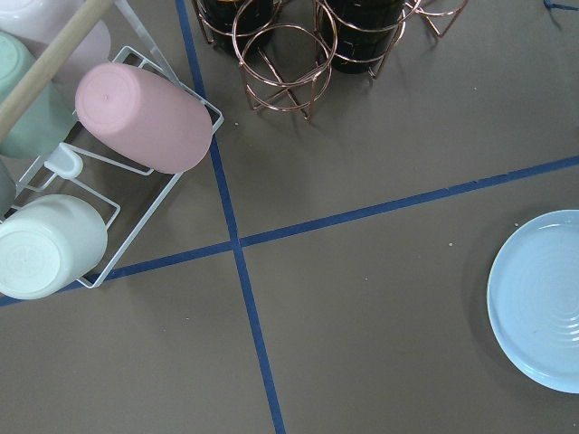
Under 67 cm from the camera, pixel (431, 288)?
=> Yes.
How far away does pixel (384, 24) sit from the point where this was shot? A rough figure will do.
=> 36 cm.
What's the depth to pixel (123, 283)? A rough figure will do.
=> 44 cm.
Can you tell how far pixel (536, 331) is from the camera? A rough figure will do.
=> 44 cm.
